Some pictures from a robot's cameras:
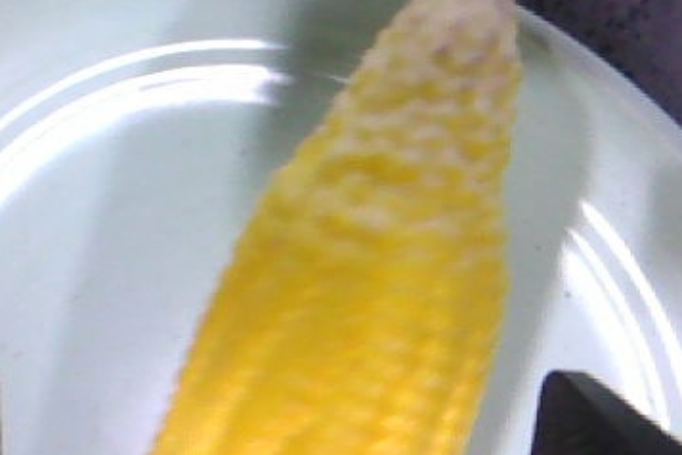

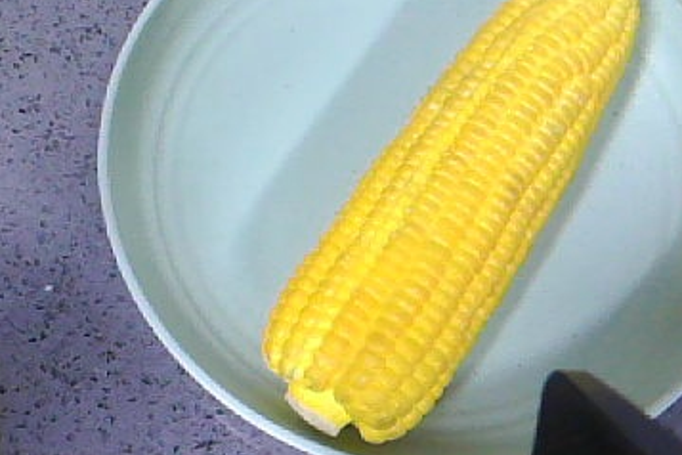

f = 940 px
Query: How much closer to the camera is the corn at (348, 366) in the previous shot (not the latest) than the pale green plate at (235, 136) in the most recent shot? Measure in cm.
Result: 18.4
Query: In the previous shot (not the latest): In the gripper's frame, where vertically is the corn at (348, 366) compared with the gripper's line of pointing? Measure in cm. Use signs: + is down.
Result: -0.8
